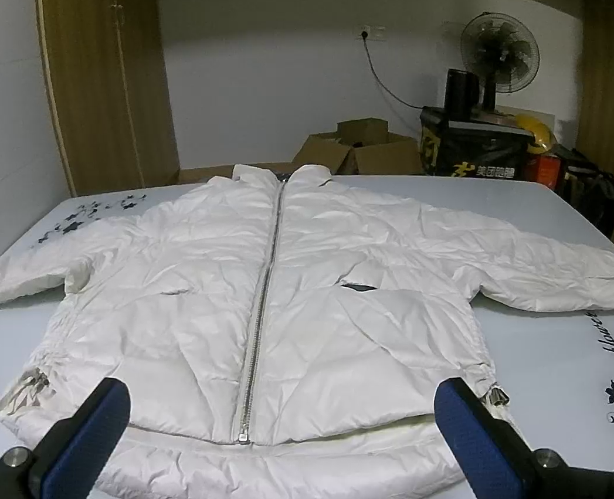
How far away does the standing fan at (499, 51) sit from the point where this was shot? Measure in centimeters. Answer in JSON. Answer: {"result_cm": 145.4}
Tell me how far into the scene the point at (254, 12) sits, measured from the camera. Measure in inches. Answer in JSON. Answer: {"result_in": 67.7}
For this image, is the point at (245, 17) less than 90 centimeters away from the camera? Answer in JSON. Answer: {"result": false}
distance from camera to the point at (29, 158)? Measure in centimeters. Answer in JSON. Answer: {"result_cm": 77.6}
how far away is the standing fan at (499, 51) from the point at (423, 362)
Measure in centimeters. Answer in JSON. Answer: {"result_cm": 183.9}
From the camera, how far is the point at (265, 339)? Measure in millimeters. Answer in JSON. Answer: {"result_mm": 368}
